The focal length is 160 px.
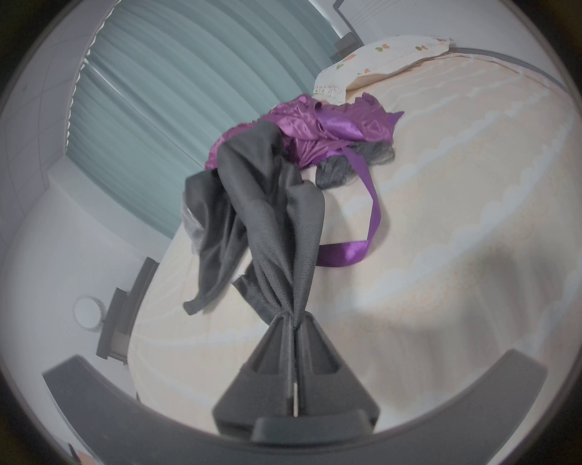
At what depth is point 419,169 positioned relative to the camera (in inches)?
4.21

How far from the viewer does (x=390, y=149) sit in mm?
135

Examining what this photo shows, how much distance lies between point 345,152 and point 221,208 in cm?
19.8

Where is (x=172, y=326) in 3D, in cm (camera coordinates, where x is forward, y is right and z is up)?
(25.9, -25.7, -20.4)

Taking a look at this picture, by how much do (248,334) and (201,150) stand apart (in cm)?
171.3

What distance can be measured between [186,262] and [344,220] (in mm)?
455

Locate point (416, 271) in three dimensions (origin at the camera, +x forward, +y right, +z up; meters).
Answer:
(0.078, 0.076, -0.023)

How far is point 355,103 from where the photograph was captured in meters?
0.201

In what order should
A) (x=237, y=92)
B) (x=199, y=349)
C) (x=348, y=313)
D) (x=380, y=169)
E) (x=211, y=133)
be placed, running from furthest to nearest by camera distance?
(x=211, y=133) → (x=237, y=92) → (x=199, y=349) → (x=380, y=169) → (x=348, y=313)

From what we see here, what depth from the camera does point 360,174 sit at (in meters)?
0.141

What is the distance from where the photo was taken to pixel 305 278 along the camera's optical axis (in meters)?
0.095

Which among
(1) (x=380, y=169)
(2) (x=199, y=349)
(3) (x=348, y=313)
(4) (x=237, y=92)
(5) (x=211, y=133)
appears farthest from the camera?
(5) (x=211, y=133)

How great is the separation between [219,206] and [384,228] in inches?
9.05

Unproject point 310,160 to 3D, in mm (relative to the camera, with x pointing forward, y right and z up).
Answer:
(221, 30, 108)

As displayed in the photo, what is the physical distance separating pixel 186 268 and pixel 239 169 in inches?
13.67

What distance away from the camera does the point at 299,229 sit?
0.123m

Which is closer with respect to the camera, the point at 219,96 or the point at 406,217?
the point at 406,217

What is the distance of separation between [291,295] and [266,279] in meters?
0.025

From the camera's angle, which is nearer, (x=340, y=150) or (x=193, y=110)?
(x=340, y=150)

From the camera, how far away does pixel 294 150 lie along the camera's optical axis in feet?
0.775

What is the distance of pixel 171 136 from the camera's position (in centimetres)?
115.8

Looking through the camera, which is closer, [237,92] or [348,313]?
[348,313]

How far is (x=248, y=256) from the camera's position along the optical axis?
0.676ft
